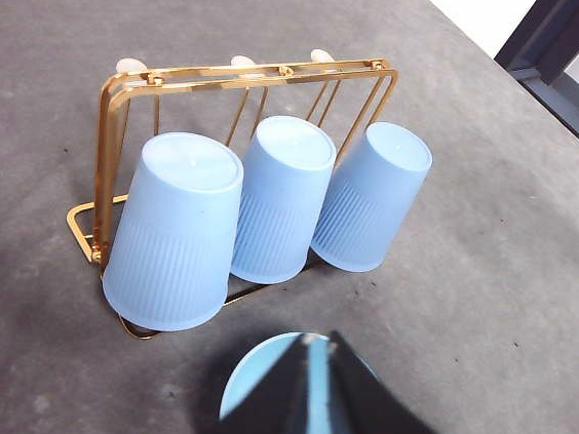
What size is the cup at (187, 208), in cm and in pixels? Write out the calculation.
Physical size ≈ 12.8 cm
Endpoints: (151, 329), (209, 138)
Size in pixels = √((209 − 151)² + (329 − 138)²) = 200 px
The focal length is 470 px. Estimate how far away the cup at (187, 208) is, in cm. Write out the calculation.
Depth = focal length × physical size ÷ size in pixels = 470 × 12.8 ÷ 200 = 30.1 cm
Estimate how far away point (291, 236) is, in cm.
34.3
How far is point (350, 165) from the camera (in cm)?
36.7
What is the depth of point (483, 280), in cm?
53.8
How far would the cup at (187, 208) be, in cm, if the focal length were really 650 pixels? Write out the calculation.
Depth = focal length × physical size ÷ size in pixels = 650 × 12.8 ÷ 200 = 41.6 cm
